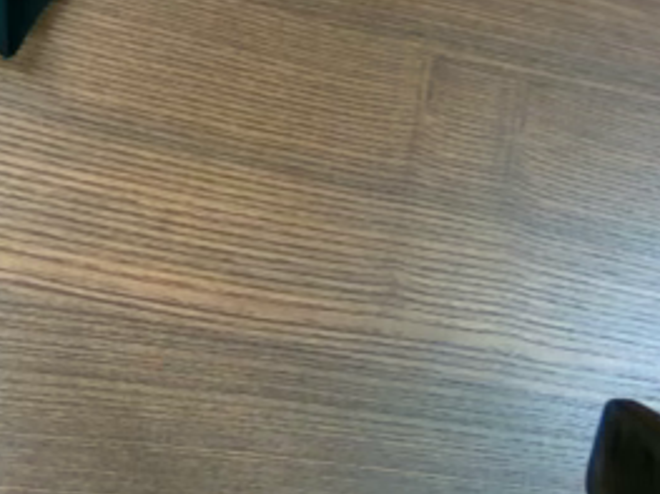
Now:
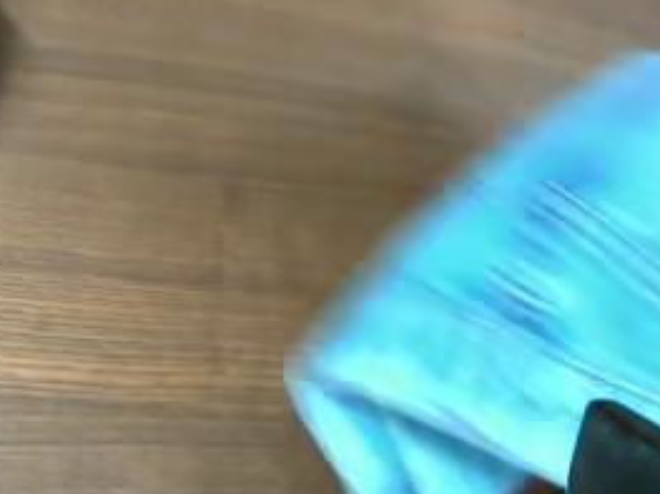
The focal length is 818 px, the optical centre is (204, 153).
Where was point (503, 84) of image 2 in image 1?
out of view
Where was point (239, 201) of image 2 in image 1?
[450, 83]
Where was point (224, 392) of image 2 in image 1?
[392, 343]
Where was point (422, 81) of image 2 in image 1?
out of view
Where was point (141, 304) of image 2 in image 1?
[298, 211]
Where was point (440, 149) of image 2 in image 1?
out of view
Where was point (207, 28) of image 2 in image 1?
out of view
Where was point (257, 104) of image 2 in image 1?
out of view
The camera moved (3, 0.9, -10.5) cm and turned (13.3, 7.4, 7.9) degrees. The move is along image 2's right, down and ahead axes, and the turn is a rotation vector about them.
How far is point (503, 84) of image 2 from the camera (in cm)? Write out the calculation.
Same point in image 1: out of view, so can't triangulate
Depth by eye ≈ 46.7 cm
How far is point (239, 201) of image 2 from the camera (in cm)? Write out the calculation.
Same point in image 1: (450, 83)
Lens distortion: small
With the camera's turn undone = (450, 83) rotated by (-13.3, -7.4, -7.9) degrees = (340, 248)
Parallax in x = 340 - 239 = 101 px
Pixels from centre = 340 - 204 = 136 px
Depth = (focal length × move right - pixels from centre × move ahead) / parallax = (818 × 3 - 136 × (-10.5)) / 101 = (2454 - (-1428)) / 101 = 3882 / 101 = 38.4 cm
